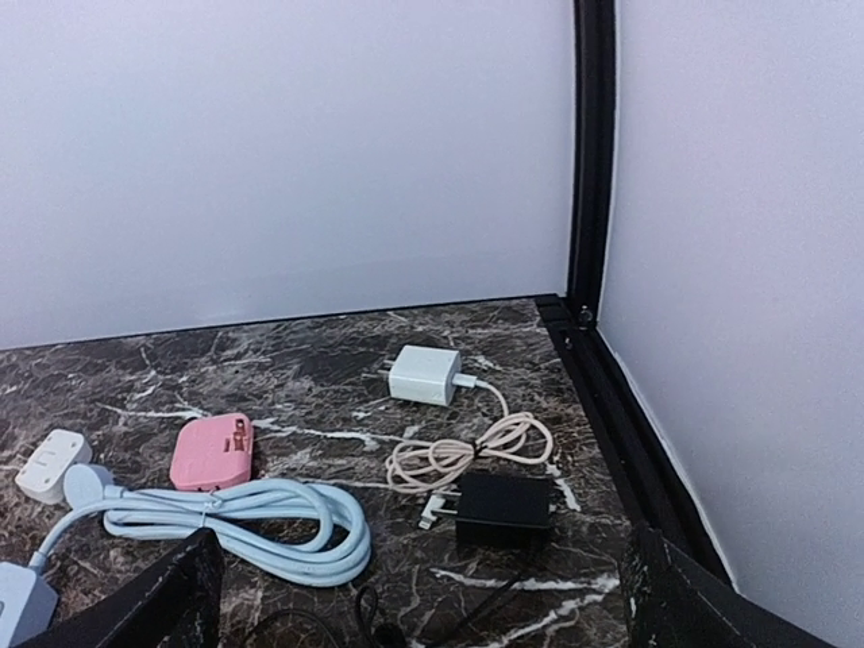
* **gripper tip distance to the white plug at x=64, y=448 (centimeters):** 34.7
* **tool tip to the white square adapter at x=421, y=374 along axis (centimeters):** 21.4
* **lateral gap from the fingertips to the pink plug block (centimeters):** left: 14.0
* **the pink plug block offset from the jaw tips along pointing direction (centimeters):** 15.0
